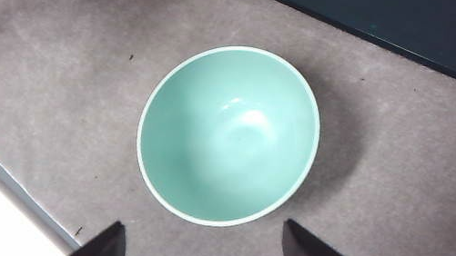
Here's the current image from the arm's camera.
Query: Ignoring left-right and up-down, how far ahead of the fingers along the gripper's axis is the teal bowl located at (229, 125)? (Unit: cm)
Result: 19.1 centimetres.
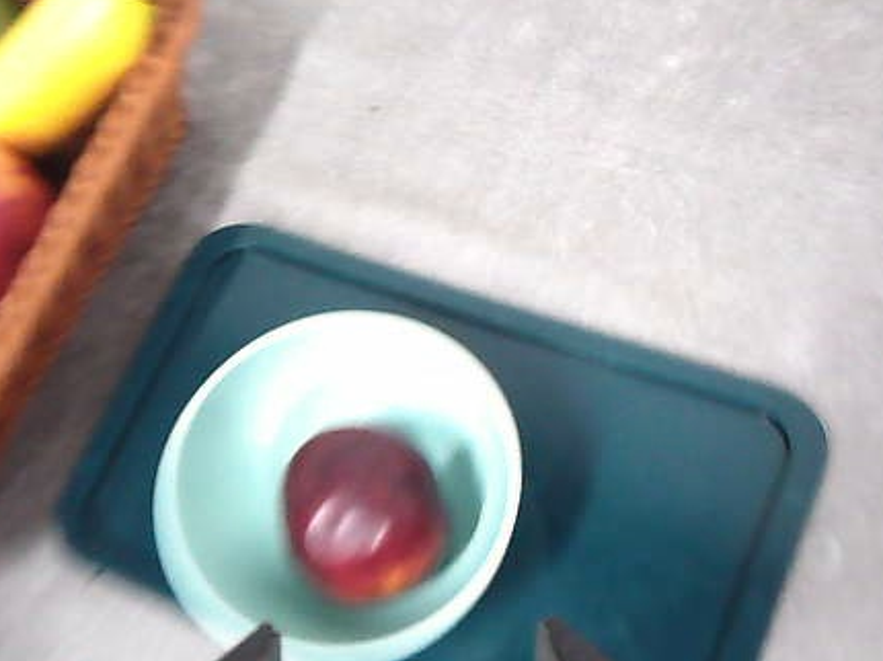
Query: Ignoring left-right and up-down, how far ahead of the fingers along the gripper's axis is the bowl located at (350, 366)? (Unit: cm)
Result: 22.1 centimetres.
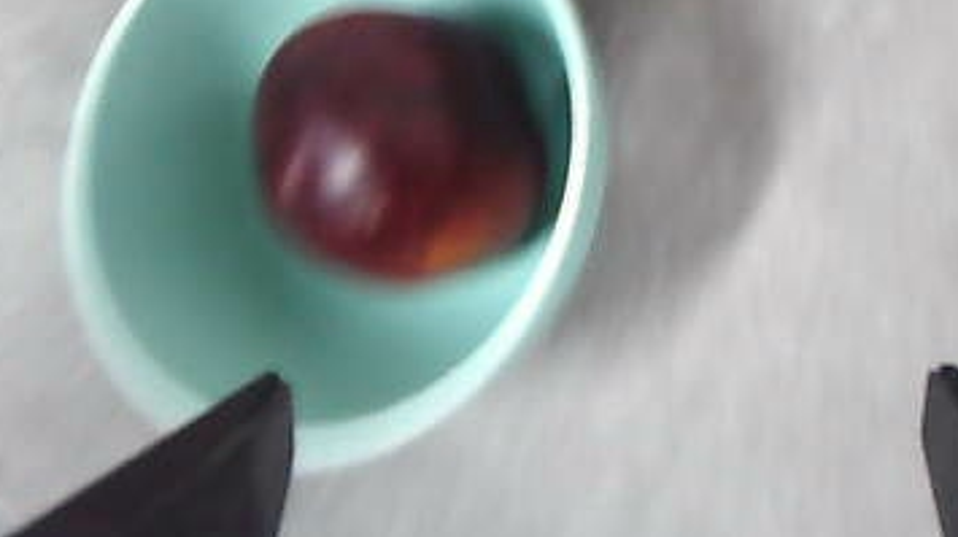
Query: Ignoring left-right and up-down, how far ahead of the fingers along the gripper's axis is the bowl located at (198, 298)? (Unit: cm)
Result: 13.4 centimetres.
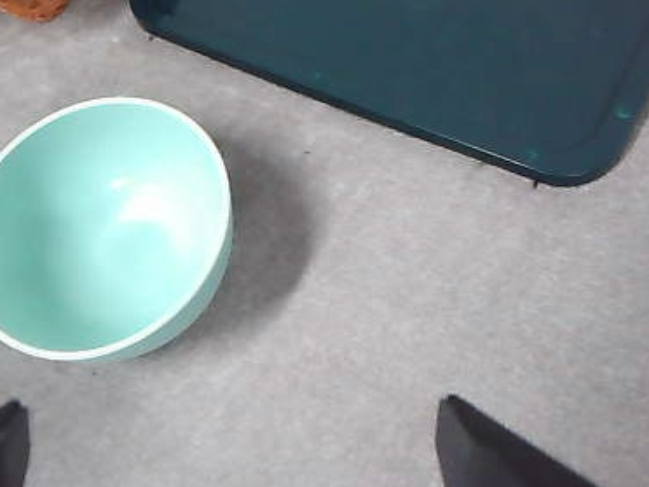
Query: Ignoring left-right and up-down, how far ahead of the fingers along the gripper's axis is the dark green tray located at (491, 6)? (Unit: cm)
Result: 29.1 centimetres.
